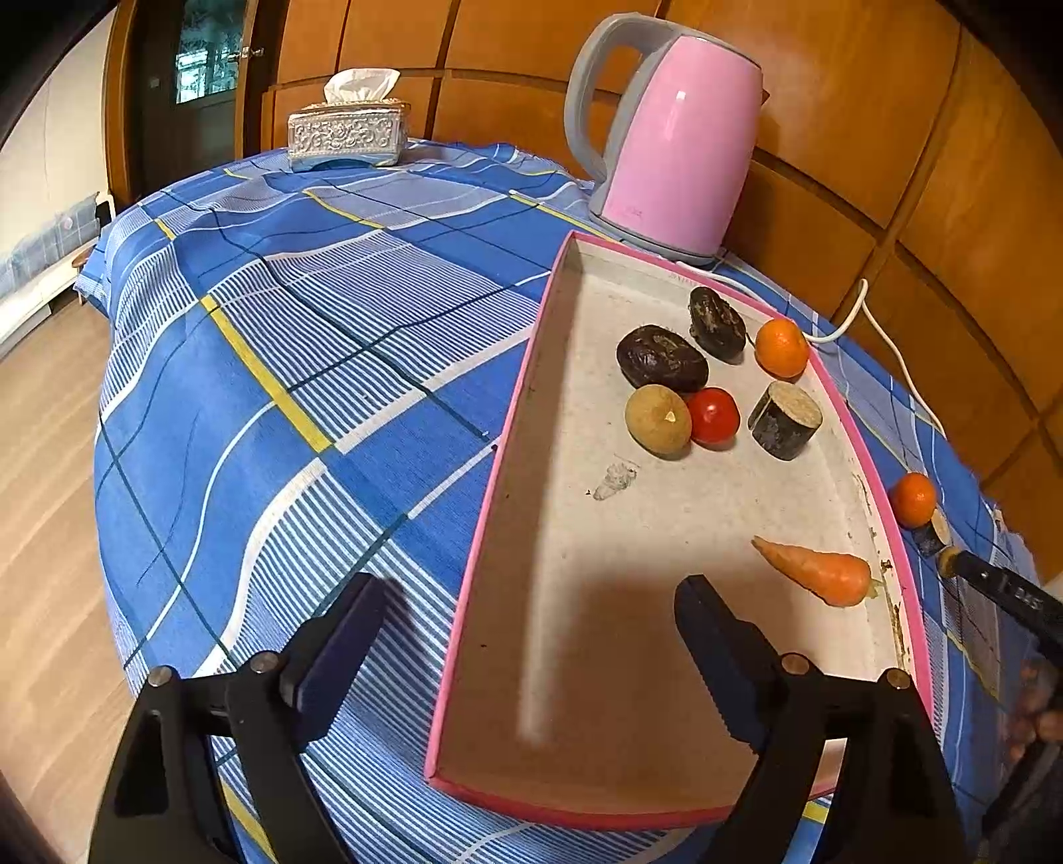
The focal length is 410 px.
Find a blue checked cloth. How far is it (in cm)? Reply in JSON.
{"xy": [299, 346], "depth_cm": 16.4}
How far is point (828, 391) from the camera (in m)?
0.205
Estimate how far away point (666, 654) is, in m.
0.113
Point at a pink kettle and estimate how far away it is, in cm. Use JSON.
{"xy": [672, 133], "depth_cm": 24.8}
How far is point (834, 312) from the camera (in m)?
0.399
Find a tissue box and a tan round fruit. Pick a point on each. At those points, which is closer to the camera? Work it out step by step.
Tissue box: pixel (349, 133), depth: about 37.7 cm
Tan round fruit: pixel (658, 421), depth: about 15.1 cm
Depths: 15.1 < 37.7
Answer: tan round fruit
